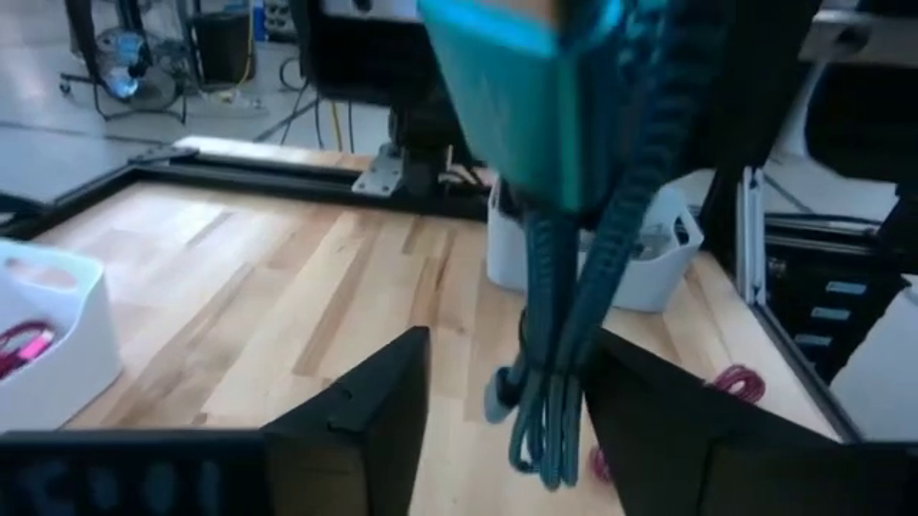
Projected onto the approach axis, the distance from the fingertips to the white bin at x=52, y=387 comes to 13.6 cm.
The lateral shift required before the jaws line up with the white bin at x=52, y=387 is 25.7 cm left.
Looking through the wrist camera, the vertical separation between the gripper's forward line and the white bin at x=52, y=387 is 10.9 cm down.
